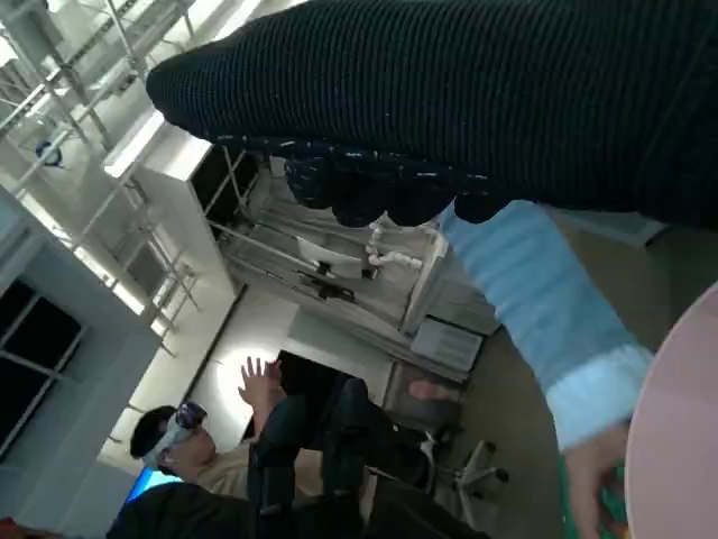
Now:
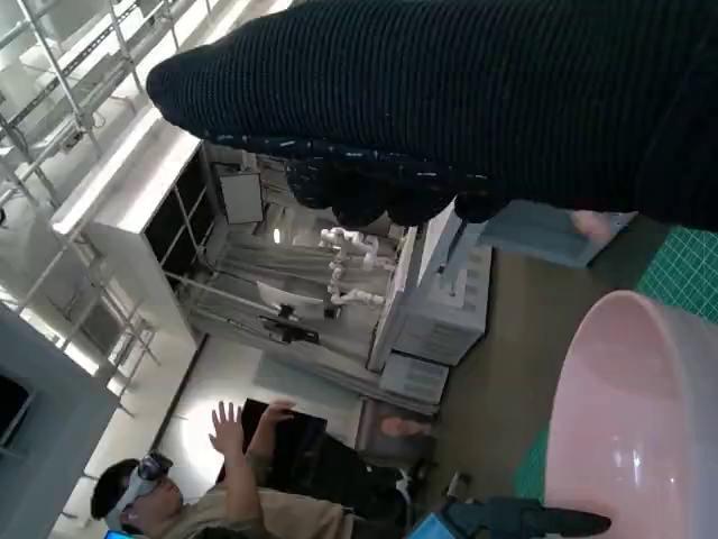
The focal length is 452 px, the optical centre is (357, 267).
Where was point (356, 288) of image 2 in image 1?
[394, 250]
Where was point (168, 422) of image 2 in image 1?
[206, 366]
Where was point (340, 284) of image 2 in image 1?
[379, 245]
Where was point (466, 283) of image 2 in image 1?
hidden
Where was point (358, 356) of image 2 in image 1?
[392, 318]
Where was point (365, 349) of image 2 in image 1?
[399, 312]
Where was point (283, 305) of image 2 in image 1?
[321, 262]
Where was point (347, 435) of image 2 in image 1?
[375, 393]
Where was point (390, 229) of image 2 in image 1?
hidden
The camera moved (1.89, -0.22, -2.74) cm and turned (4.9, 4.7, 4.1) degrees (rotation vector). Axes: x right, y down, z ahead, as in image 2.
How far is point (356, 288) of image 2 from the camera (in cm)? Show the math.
Same point in image 1: (394, 250)
Lens distortion: small
Corrected for the turn = (394, 250) rotated by (-4.9, -4.7, -4.1) degrees = (357, 287)
Disparity in x = 357 − 356 = 1 px, too small to triangulate
Depth ≈ 449.2 cm
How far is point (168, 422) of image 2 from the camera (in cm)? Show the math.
Same point in image 1: (206, 366)
Lens distortion: small
Corrected for the turn = (206, 366) rotated by (-4.9, -4.7, -4.1) degrees = (169, 424)
Disparity in y = 424 − 422 = 2 px, too small to triangulate
Depth ≈ 413.4 cm
